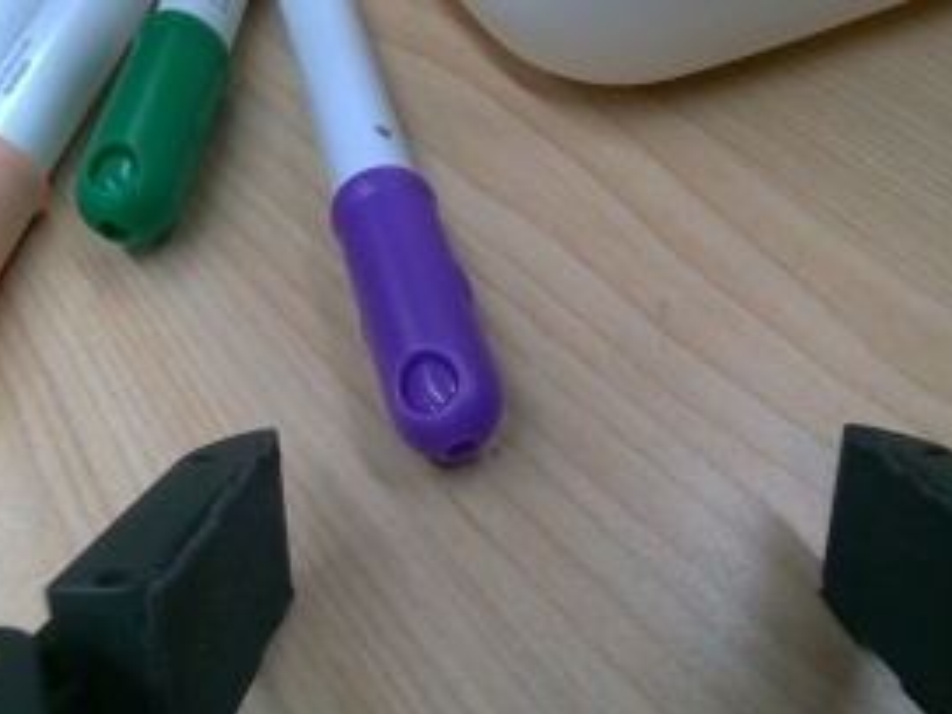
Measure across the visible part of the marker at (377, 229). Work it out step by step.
Actual size ~ 1.7 cm
Opposite edges: (340, 242), (439, 209)
Apparent size = sqrt((439 - 340)**2 + (242 - 209)**2) = 104 px
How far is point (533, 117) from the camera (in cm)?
15.0
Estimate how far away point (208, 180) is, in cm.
14.2
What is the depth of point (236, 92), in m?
0.154
